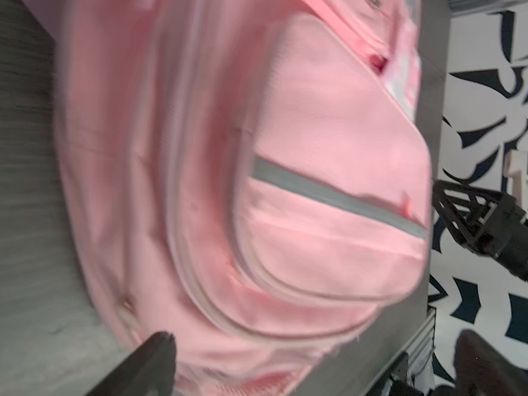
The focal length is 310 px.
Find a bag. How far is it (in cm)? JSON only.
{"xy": [289, 151], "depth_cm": 15.7}
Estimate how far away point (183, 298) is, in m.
0.14
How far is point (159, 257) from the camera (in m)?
0.14
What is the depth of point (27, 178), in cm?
16.2
